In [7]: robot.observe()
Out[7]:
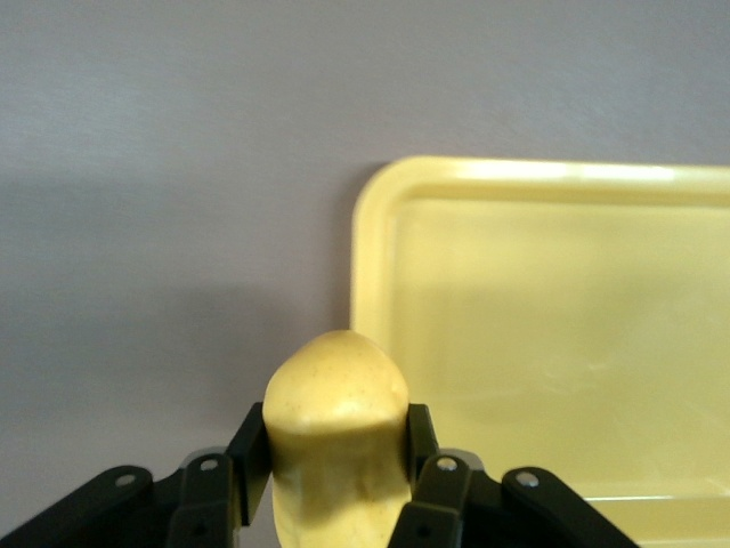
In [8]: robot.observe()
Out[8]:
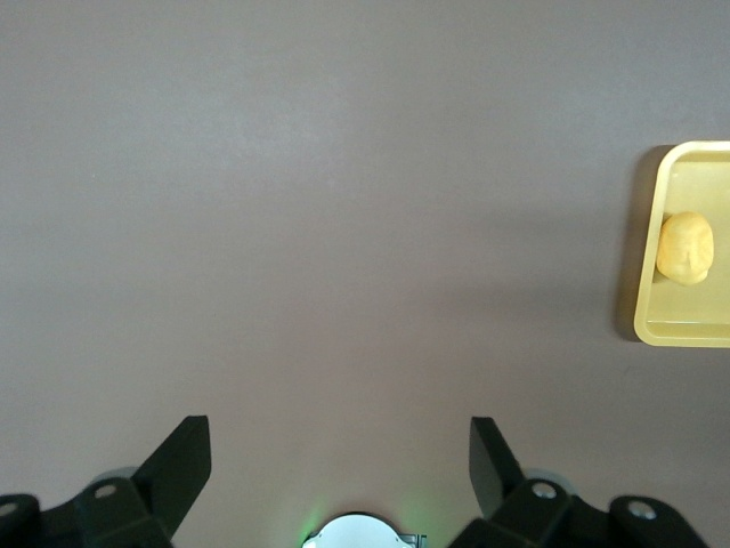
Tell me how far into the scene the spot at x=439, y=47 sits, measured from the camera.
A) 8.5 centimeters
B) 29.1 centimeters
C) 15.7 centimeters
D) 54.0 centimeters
D) 54.0 centimeters
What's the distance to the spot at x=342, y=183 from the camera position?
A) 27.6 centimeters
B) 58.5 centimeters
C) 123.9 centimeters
B) 58.5 centimeters
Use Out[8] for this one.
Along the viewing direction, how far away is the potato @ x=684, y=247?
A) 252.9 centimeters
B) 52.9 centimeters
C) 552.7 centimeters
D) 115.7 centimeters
B) 52.9 centimeters
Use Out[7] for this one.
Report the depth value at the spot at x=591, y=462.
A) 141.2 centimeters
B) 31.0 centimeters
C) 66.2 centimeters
B) 31.0 centimeters
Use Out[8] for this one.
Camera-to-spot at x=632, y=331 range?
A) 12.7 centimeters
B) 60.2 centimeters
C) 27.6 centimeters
B) 60.2 centimeters
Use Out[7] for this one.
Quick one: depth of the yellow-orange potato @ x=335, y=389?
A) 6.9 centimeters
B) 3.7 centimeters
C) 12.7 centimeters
C) 12.7 centimeters
